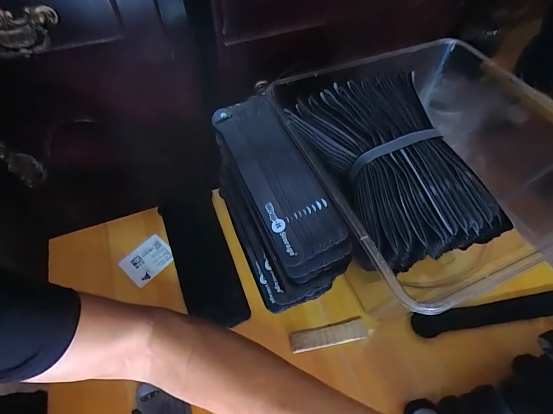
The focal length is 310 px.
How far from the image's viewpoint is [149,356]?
0.26m

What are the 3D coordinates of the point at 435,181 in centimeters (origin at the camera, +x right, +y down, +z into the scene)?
(14.8, -2.4, 29.3)

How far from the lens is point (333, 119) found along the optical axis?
1.089 ft

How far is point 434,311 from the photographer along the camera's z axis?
23.0cm

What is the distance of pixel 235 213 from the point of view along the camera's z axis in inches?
17.34

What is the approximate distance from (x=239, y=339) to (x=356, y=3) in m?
0.47

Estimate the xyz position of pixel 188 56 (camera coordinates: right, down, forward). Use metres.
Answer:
(-0.126, -0.216, 0.450)

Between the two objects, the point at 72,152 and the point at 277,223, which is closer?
the point at 277,223

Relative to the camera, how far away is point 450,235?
0.27m

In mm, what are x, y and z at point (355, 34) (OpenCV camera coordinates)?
(128, -278, 504)

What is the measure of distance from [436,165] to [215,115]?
0.24 meters

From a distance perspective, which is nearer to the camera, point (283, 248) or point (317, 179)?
point (283, 248)

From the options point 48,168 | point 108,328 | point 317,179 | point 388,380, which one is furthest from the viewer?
point 48,168

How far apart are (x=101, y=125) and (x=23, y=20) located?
0.16 m

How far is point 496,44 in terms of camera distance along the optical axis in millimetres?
1385

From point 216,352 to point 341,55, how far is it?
1.638ft

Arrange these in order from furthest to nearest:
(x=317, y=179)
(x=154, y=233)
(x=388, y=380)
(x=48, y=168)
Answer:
(x=48, y=168) > (x=154, y=233) > (x=388, y=380) > (x=317, y=179)

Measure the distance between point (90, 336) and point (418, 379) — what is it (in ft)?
1.09

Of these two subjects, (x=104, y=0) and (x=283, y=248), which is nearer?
(x=283, y=248)

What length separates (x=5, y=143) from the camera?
0.43 metres

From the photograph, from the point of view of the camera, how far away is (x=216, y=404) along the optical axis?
25.0 centimetres

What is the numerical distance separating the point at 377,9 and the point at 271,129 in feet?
0.94

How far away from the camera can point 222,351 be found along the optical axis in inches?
10.13
